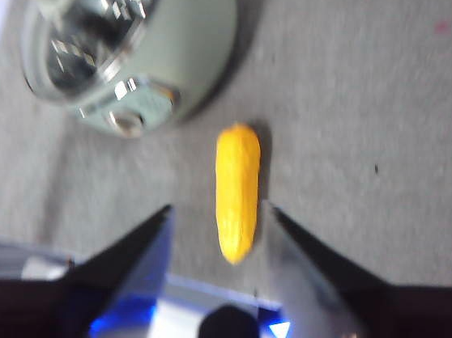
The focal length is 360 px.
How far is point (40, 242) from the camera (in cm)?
59.0
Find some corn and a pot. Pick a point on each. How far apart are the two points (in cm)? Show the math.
Corn: at (238, 193), depth ~ 35.6 cm
Pot: at (202, 40), depth ~ 37.3 cm
Gap in the image plane ~ 15.9 cm
Depth gap = 37.3 - 35.6 = 1.7 cm
Distance = sqrt(gap in the image plane**2 + depth gap**2) = sqrt(15.9**2 + 1.7**2) = 16.0 cm
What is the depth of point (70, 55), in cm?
43.4
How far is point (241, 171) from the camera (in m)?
0.36
